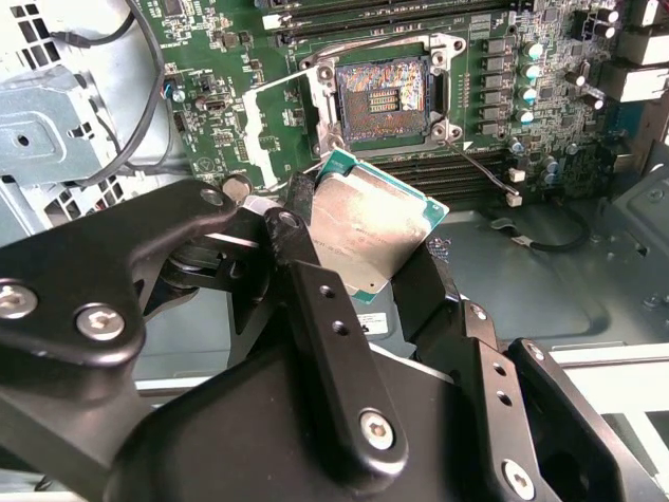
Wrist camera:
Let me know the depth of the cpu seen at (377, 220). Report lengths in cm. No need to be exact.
14 centimeters

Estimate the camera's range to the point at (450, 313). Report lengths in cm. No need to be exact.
12 centimeters

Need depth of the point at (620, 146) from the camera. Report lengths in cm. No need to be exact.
27 centimeters

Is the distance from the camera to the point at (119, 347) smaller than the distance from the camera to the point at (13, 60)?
yes

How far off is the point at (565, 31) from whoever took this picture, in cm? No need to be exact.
25 centimeters

